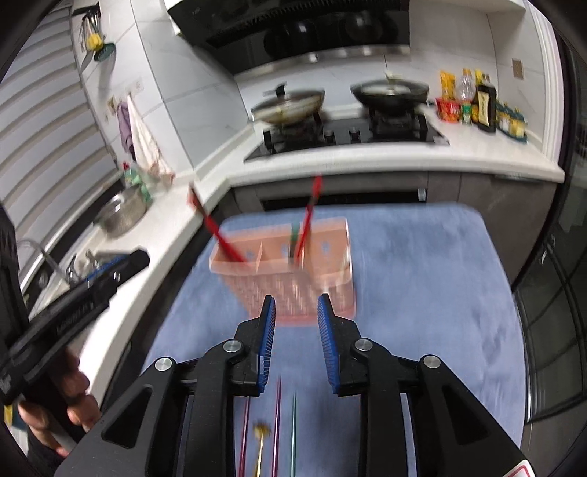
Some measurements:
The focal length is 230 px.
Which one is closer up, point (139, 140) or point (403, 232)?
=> point (403, 232)
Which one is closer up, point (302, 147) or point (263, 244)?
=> point (263, 244)
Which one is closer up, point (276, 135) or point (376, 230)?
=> point (376, 230)
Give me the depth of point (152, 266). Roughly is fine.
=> 488 mm
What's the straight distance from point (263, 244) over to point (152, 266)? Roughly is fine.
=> 353 mm
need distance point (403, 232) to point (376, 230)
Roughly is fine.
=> 59 mm
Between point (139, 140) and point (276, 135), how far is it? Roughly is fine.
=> 585 mm
